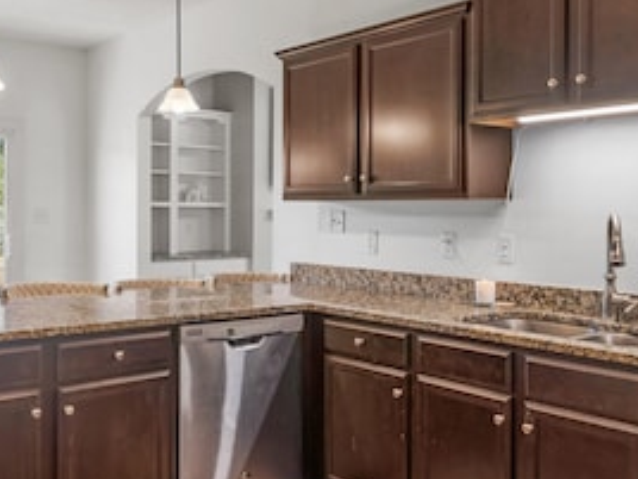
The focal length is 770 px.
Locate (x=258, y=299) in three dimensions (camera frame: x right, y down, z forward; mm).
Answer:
(-298, 283, 3684)

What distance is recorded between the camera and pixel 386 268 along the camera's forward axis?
13.6 ft

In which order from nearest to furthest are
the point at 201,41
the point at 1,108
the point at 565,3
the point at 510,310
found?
the point at 565,3
the point at 510,310
the point at 201,41
the point at 1,108

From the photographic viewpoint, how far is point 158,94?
19.9ft

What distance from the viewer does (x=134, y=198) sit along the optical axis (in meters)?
6.38

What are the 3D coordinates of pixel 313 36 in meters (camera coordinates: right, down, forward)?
(-0.04, -1.21, 4.56)

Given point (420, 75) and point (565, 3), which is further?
point (420, 75)

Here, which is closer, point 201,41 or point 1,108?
point 201,41

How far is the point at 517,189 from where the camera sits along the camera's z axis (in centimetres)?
351

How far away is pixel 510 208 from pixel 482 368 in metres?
0.99

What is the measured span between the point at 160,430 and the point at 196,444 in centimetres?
19

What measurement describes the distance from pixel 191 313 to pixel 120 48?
411 centimetres

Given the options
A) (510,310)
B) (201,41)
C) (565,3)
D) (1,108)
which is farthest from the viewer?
(1,108)

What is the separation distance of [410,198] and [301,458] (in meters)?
1.29

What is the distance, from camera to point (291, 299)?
3703 millimetres

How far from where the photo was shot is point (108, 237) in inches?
266

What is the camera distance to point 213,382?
3.21m

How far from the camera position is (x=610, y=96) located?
276 cm

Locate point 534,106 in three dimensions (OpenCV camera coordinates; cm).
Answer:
(82, -52, 299)

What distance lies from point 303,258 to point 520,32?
2.08 m

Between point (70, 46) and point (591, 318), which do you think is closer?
point (591, 318)

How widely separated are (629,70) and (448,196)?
95 cm

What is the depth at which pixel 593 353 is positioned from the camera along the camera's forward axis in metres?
2.49
